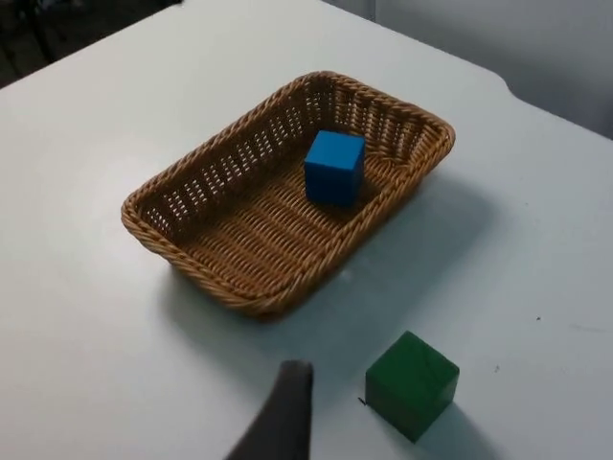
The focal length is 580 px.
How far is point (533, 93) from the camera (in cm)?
76.7
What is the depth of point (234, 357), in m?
0.495
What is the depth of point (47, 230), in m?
0.606
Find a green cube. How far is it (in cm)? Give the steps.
Position in the image: (411, 384)
Edges: (383, 418), (437, 351)
Size in the image = sqrt((437 - 383)^2 + (418 - 351)^2) = 86 px
Real size ≈ 6.7 cm
Distance = focal length * real size / size in the image = 580 * 6.7 / 86 = 45.2 cm
